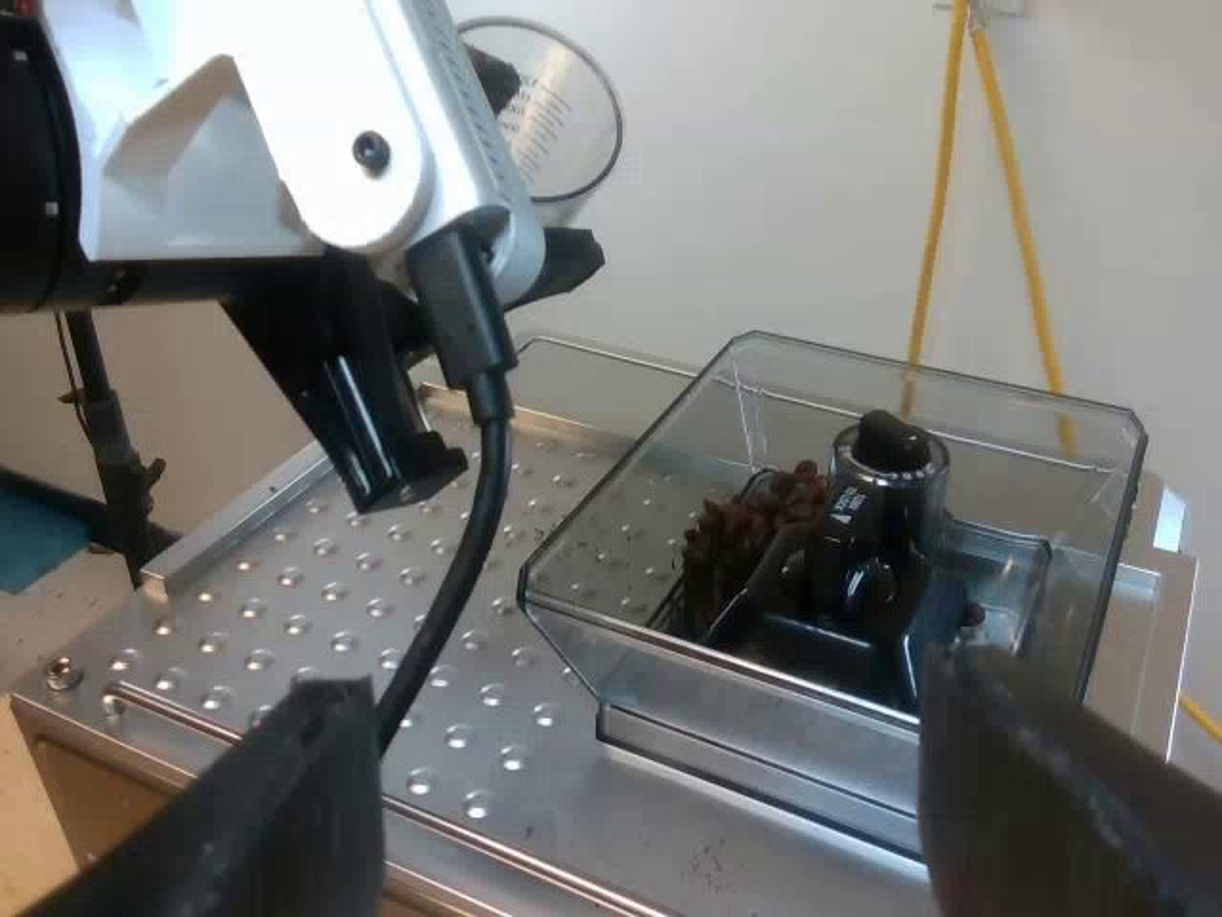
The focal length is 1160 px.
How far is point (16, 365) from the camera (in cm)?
207.2
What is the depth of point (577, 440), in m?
0.457
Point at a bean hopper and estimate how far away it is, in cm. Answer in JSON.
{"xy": [969, 516], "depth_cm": 39.2}
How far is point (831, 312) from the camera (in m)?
1.156
